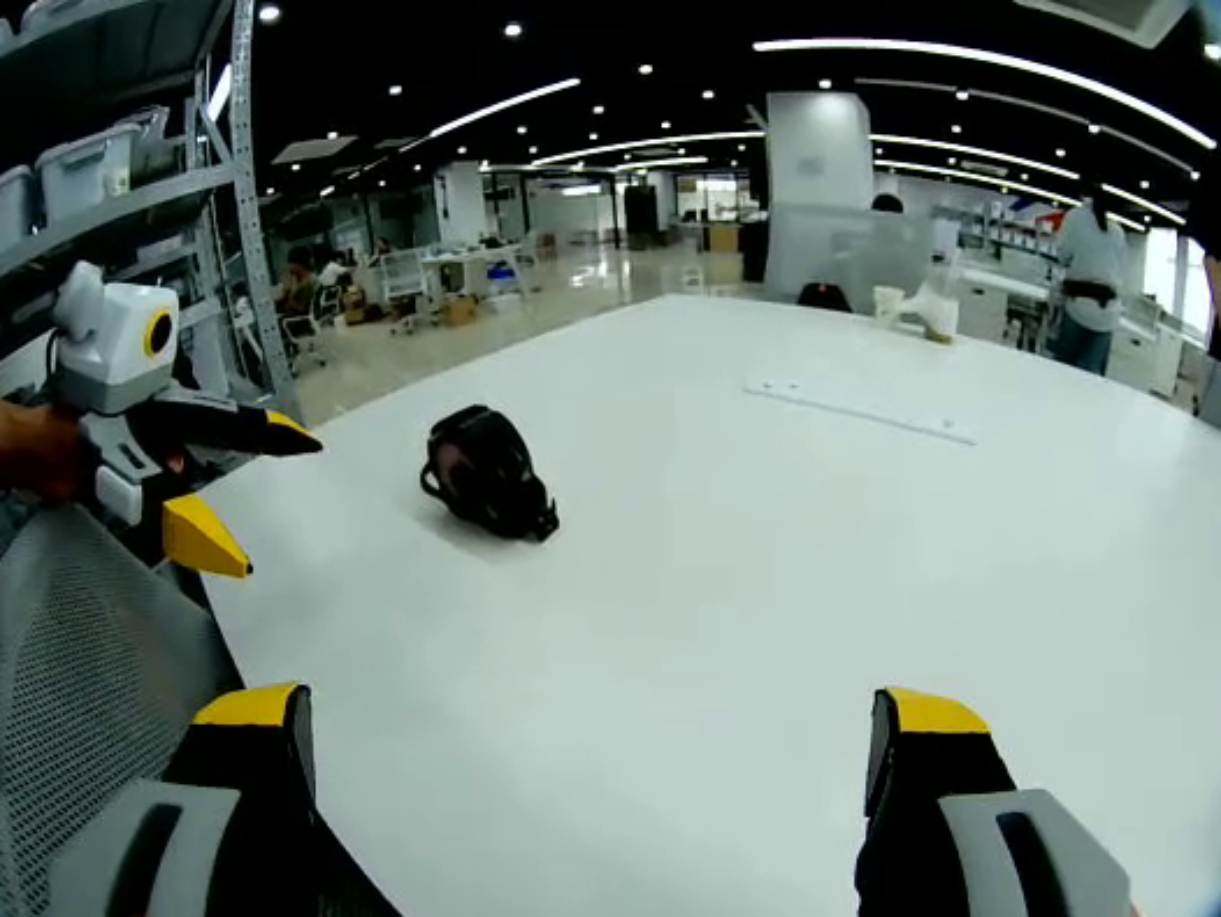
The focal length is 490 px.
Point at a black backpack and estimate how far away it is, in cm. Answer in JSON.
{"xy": [481, 474], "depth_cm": 33.9}
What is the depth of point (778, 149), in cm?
468.5
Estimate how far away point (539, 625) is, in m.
0.272
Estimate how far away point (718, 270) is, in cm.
514.8
